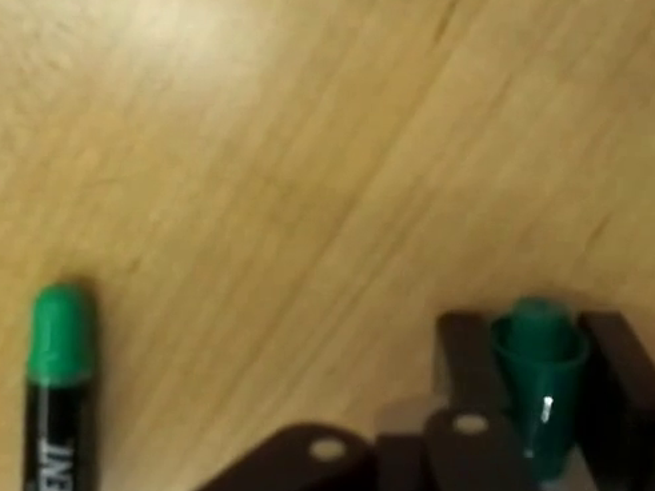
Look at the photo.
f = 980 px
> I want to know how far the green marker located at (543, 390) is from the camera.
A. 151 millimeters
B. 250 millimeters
A
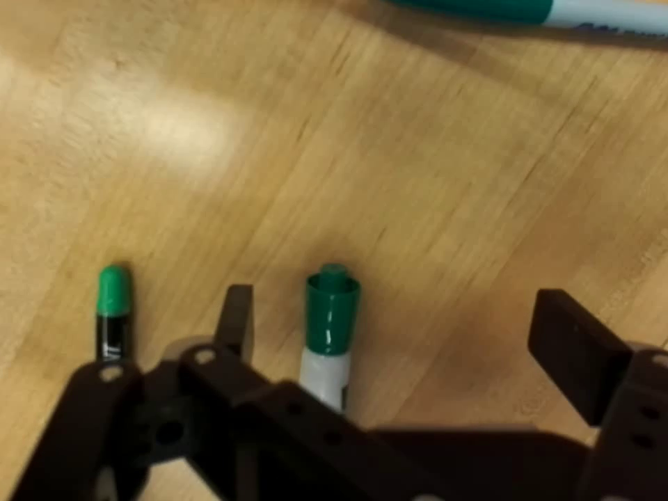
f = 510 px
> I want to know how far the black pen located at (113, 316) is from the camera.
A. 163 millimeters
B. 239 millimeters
A
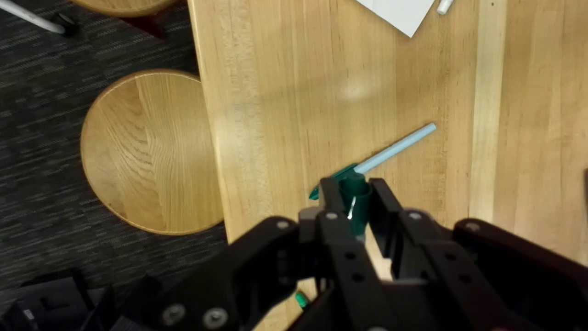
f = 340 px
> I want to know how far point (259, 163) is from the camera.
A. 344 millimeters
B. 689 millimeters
A
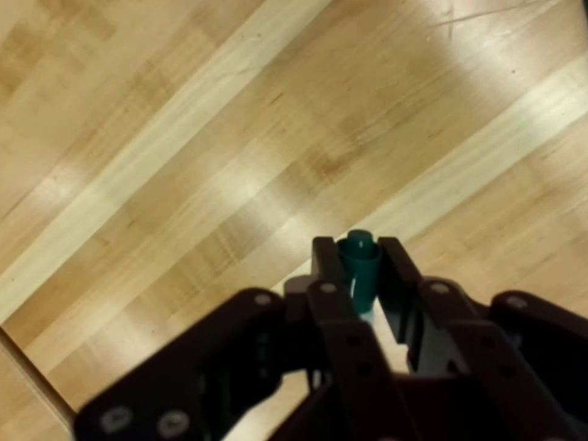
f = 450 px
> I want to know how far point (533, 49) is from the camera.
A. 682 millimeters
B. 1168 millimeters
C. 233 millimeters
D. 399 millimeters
C
